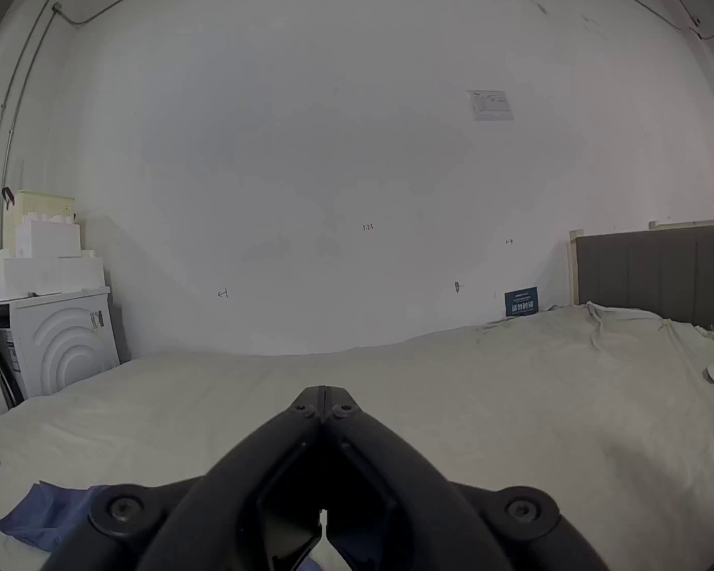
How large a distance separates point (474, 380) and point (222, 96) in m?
1.51

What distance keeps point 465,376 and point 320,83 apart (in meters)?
1.27

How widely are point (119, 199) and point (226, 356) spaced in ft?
3.29

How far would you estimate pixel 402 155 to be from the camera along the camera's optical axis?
112.0 centimetres

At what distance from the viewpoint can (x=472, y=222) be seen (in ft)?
3.78

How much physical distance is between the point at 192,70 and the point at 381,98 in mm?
1000

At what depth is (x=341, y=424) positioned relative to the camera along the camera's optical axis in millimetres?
83

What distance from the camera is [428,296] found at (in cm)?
117.1

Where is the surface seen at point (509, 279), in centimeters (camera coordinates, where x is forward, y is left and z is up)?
(117.5, -67.3, 1.8)

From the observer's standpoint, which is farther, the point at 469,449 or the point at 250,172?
the point at 250,172

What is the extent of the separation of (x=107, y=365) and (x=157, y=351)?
26.4 cm

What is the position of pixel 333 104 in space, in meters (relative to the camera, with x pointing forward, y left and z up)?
(1.091, 0.086, 0.784)

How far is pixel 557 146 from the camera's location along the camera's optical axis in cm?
112.3

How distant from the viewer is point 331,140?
110.8 cm

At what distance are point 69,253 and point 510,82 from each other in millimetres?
2235

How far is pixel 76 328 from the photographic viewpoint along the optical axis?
0.81 metres

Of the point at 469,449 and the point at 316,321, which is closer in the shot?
the point at 469,449

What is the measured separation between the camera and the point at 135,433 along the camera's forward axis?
1.526 ft

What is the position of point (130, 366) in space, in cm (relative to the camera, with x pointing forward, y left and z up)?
(90.1, 89.5, -34.8)

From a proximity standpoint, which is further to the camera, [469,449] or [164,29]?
[164,29]

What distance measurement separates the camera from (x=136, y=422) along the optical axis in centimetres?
50.7
